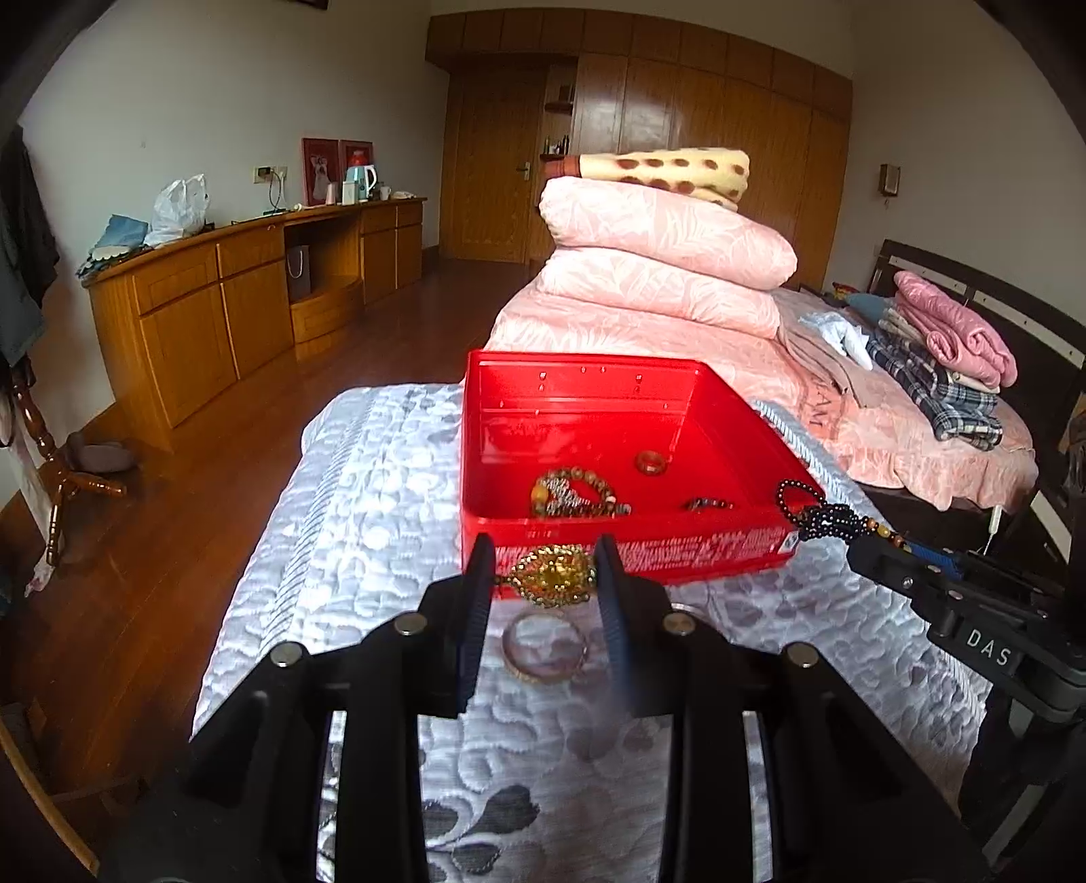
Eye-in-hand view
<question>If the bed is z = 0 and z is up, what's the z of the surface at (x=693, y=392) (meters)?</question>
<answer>The surface at (x=693, y=392) is 0.035 meters above the bed.</answer>
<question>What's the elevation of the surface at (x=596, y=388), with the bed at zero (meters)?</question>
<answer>Relative to the bed, the height of the surface at (x=596, y=388) is 0.033 meters.</answer>
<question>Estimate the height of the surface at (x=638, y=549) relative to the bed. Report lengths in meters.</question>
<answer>The surface at (x=638, y=549) is 0.043 meters above the bed.</answer>
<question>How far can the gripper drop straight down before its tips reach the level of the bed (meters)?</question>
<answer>The tool tip's height over the bed is 0.115 meters.</answer>
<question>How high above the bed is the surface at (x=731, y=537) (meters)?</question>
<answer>The surface at (x=731, y=537) is 0.046 meters above the bed.</answer>
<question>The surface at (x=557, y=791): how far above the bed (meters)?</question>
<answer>Measured up from the bed, the surface at (x=557, y=791) is at 0.000 meters.</answer>
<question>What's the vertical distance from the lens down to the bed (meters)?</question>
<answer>The lens's height over the bed is 0.216 meters.</answer>
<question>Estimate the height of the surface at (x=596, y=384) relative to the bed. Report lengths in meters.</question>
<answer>The surface at (x=596, y=384) is 0.038 meters above the bed.</answer>
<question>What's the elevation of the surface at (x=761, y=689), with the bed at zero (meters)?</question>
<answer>The surface at (x=761, y=689) is 0.150 meters above the bed.</answer>
